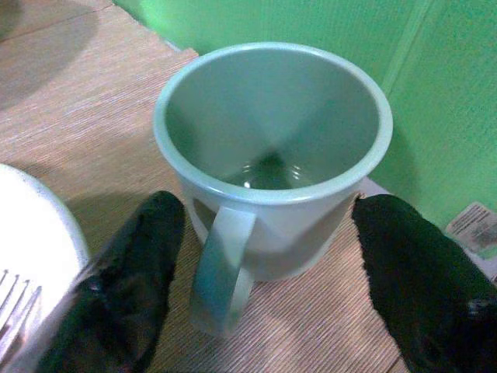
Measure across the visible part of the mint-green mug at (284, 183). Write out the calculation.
Real size ≈ 10.3 cm
Endpoints: (257, 43), (302, 272)
Apparent size = √((302 − 257)² + (272 − 43)²) = 233 px
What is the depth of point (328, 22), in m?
0.157
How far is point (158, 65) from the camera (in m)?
0.249
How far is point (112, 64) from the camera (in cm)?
25.1
